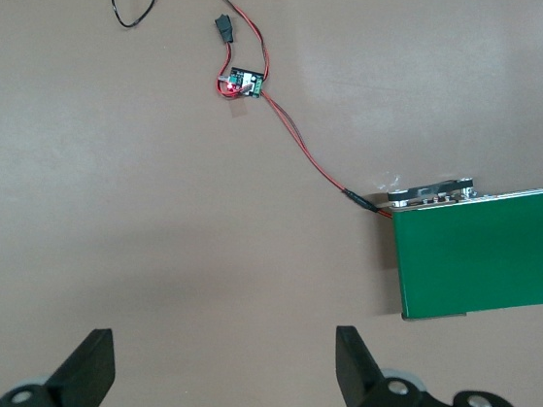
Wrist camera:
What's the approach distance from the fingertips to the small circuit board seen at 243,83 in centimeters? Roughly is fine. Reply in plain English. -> The remaining forward travel before the fingers are even with the small circuit board seen at 243,83 is 40 cm.
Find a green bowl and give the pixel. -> The camera can't see the green bowl from here.
